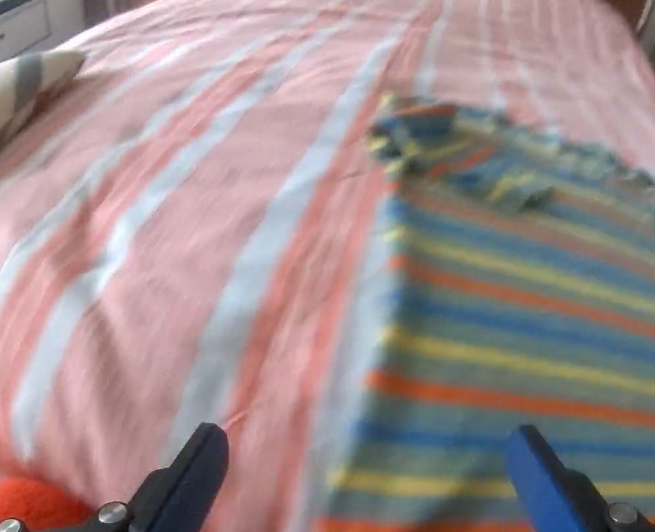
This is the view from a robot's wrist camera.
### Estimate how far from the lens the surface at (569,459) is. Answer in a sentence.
The depth is 179 mm.

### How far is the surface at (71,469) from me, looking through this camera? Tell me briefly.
Roughly 163 mm from the viewpoint.

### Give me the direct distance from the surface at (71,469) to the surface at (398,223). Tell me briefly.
Somewhere around 263 mm.

